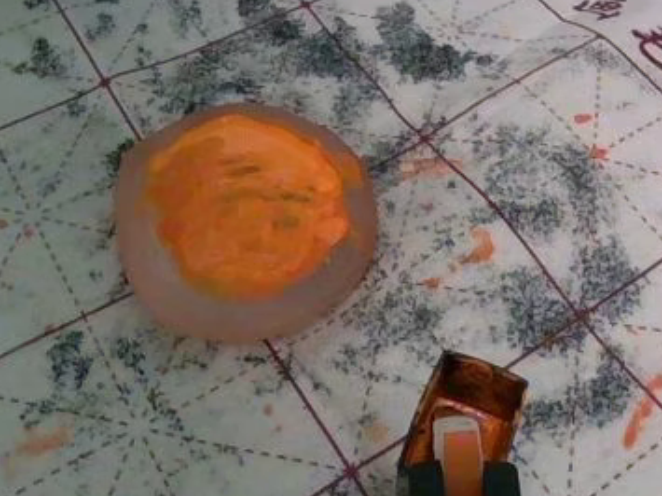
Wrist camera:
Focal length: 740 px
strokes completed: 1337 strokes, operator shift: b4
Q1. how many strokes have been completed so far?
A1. 1337 strokes

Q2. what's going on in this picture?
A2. a roundish, pale translucent object with a thick orange patch on top sits on stained white paper printed with a grid, with a small open-topped brown container near the bottom edge.

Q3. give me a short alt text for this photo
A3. orange-smeared round object and a small brown container on a stained grid sheet.

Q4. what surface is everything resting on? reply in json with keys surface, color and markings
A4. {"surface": "paper-like sheet", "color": "white", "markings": "dark grid lines, dashed lines, dark blotches and orange smears"}

Q5. Please give distance of the brown box at [493, 385] from the point at [465, 454]. Report lengths in cm. A rough figure will do. Don't use digits.
A5. five centimetres

